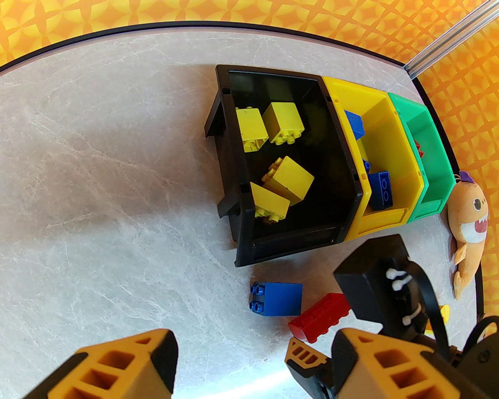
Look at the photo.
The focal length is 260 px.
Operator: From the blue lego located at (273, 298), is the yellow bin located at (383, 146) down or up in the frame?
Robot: Up.
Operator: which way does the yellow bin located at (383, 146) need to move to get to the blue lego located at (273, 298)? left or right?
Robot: Left.
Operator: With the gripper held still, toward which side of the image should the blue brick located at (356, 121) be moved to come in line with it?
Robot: Left.
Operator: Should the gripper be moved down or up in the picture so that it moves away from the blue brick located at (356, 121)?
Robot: Down.
